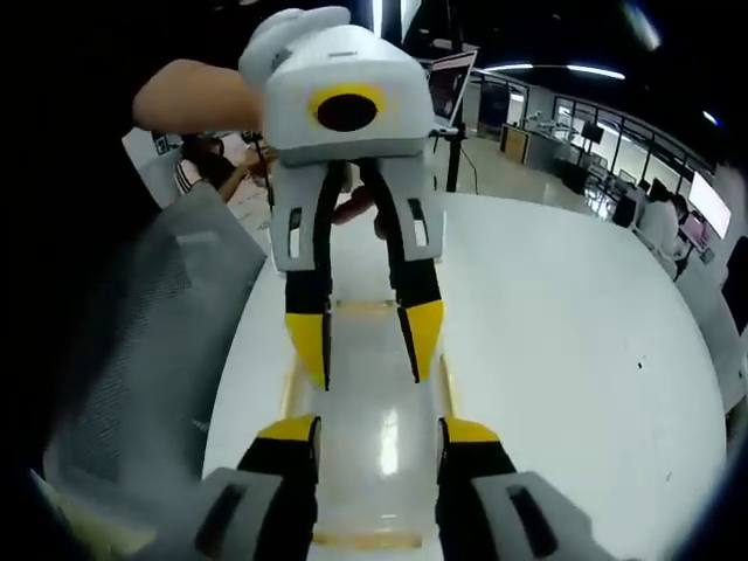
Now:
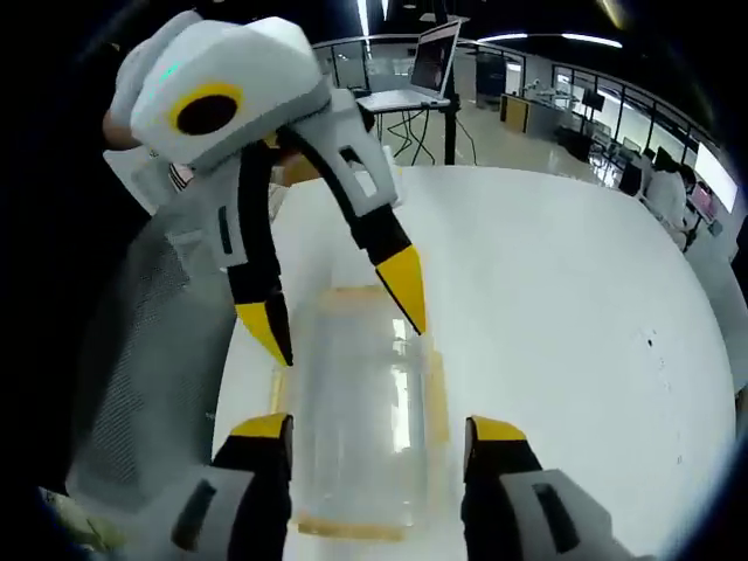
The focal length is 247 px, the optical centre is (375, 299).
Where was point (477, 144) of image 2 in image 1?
[478, 173]
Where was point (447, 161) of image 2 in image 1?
[448, 188]
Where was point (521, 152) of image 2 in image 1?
[519, 183]
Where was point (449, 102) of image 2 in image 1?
[457, 131]
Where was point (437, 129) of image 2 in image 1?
[442, 156]
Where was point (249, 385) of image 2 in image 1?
[253, 391]
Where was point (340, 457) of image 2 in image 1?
[350, 469]
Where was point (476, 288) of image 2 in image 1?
[482, 309]
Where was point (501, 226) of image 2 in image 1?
[505, 253]
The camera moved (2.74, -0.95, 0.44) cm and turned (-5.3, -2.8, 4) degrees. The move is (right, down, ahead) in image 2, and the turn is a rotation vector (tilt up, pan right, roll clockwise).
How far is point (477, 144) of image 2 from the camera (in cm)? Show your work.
In image 1: (478, 173)
Lens distortion: too large to triangulate
Depth by eye ≈ 245.8 cm
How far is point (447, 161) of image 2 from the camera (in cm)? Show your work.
In image 1: (448, 188)
Lens distortion: too large to triangulate
Depth by eye ≈ 70.3 cm
